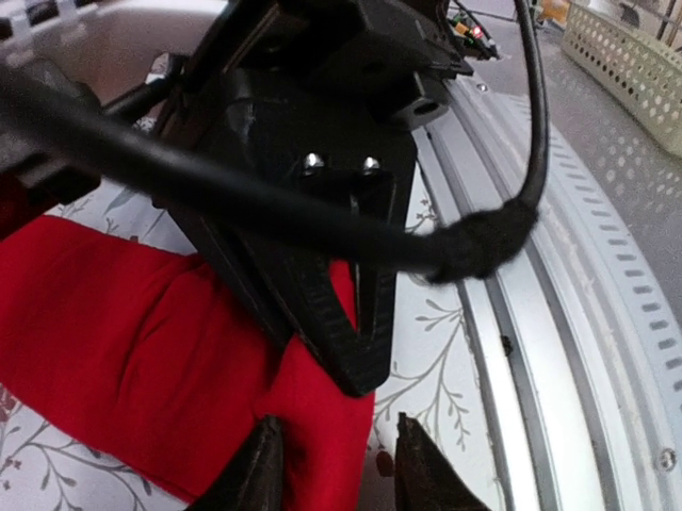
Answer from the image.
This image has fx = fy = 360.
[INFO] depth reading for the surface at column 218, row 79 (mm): 76
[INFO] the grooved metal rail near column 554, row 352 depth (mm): 125
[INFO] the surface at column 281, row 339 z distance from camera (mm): 101
